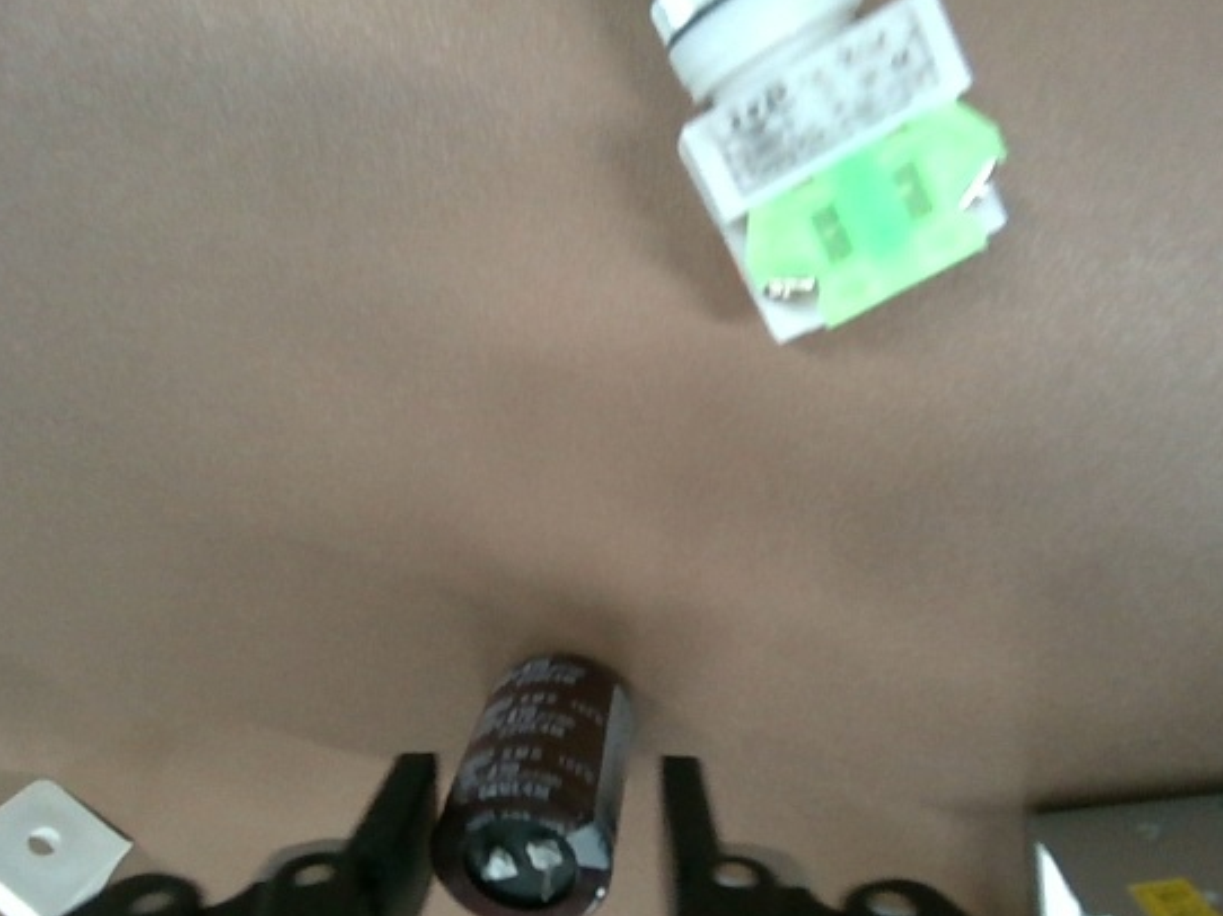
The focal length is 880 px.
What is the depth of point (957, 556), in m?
0.160
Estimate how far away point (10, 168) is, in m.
0.154
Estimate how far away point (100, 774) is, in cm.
19.2
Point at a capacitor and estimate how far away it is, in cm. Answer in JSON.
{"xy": [538, 770], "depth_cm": 13.8}
